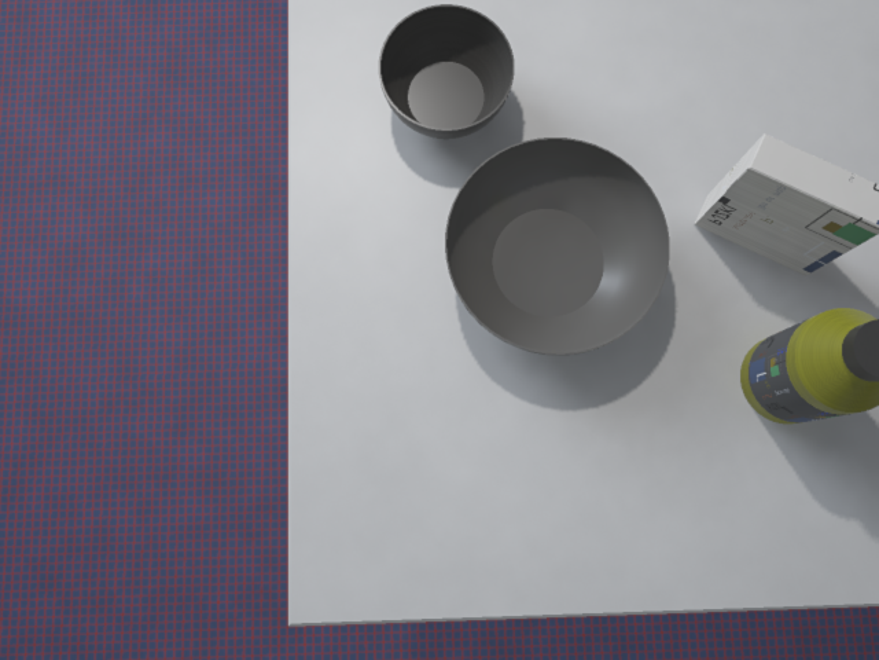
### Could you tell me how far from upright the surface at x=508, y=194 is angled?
Approximately 49 deg.

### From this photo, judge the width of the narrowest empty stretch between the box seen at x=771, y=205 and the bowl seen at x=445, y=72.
Approximately 14.4 centimetres.

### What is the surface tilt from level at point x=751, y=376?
Approximately 90 deg.

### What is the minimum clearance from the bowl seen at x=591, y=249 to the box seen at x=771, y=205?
Approximately 3.3 centimetres.

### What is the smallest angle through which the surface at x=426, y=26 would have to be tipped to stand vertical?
Approximately 15 deg.

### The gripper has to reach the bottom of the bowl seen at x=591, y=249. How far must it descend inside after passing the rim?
Approximately 4.4 centimetres.

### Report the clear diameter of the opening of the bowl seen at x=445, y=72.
Approximately 8.4 centimetres.

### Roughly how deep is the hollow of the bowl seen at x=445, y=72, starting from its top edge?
Approximately 4.2 centimetres.

